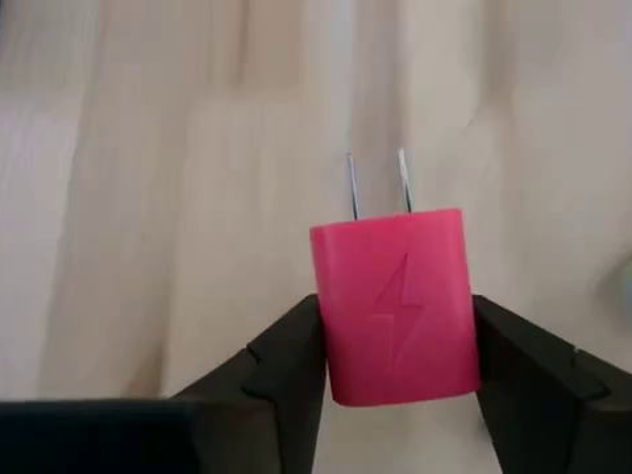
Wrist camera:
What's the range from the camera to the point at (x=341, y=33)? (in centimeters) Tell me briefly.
From the lens, the point at (x=341, y=33) is about 19.1 cm away.
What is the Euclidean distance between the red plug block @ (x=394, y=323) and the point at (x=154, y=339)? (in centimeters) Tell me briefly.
The red plug block @ (x=394, y=323) and the point at (x=154, y=339) are 11.6 cm apart.
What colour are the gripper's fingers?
Black or very dark grey
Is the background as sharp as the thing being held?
No, the surface behind it is noticeably blurrier.
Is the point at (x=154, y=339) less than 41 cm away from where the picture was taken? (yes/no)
yes
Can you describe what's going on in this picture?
A gripper with two dark fingers is holding a bright plug-in charger block with two metal prongs and a lightning bolt on its face. Behind it is a blurry, pale wood-look surface. A dark shape fills the lower left corner, and part of a pale rounded object shows at the right edge.
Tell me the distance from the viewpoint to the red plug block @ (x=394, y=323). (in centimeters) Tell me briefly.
Looking through the camera, the red plug block @ (x=394, y=323) is about 8.3 cm away.
